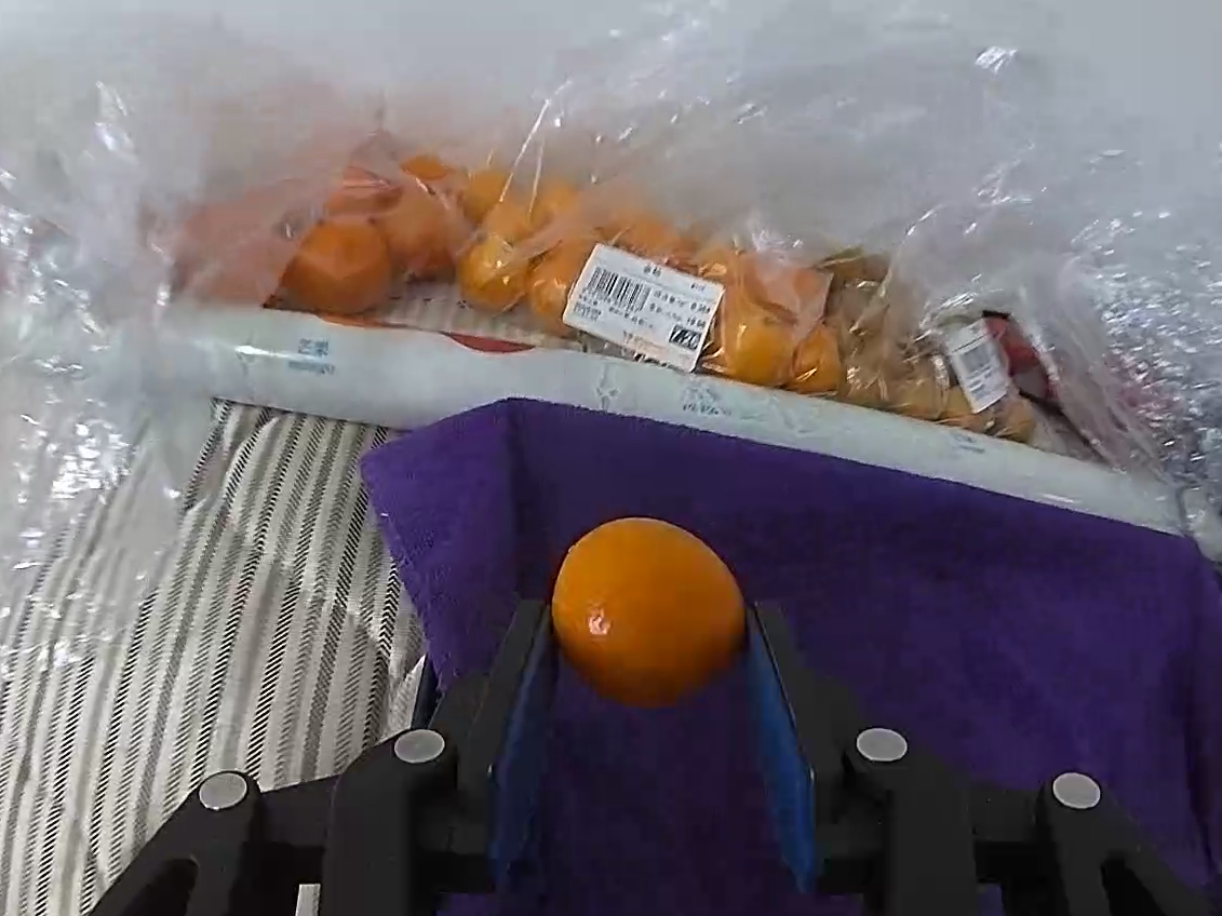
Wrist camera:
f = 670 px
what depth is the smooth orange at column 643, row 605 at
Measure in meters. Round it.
0.11 m
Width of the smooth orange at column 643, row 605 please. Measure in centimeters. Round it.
3 cm
